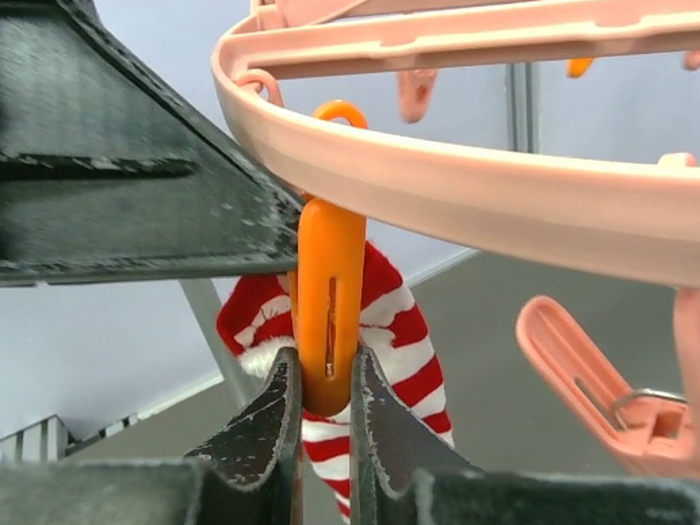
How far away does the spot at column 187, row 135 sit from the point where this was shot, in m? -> Somewhere near 0.119 meters.
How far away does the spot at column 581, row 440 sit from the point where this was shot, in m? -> Somewhere near 0.475 meters.
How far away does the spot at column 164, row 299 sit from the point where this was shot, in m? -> Somewhere near 0.637 meters.
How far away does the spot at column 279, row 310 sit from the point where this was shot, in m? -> Somewhere near 0.149 meters.
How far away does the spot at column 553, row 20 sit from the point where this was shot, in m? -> Somewhere near 0.124 meters.
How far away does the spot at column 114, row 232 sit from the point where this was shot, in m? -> Somewhere near 0.114 meters.
